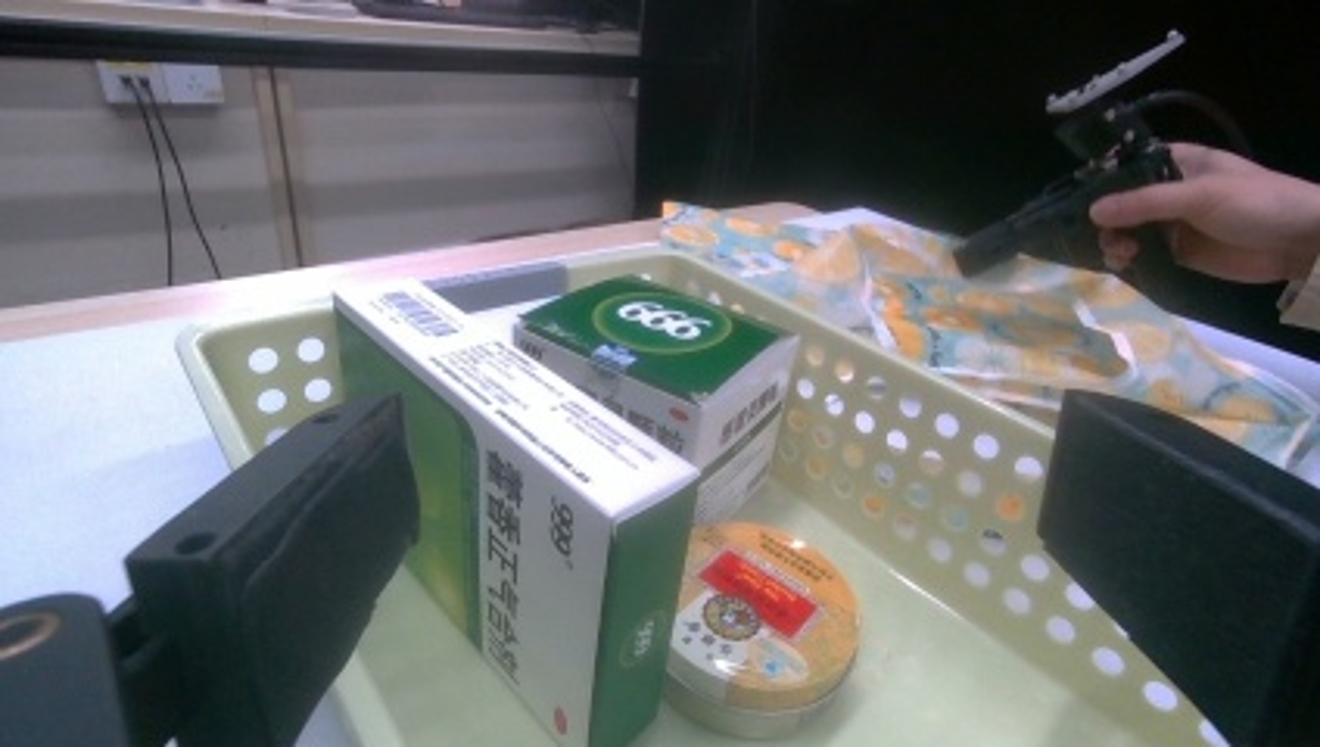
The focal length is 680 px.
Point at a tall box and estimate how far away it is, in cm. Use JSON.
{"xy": [555, 493], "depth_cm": 15.6}
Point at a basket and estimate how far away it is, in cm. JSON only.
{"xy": [1000, 661], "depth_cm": 23.6}
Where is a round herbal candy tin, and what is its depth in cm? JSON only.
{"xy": [764, 645], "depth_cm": 20.2}
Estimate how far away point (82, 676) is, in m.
0.046
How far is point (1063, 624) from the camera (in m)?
0.223
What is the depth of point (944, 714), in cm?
21.7
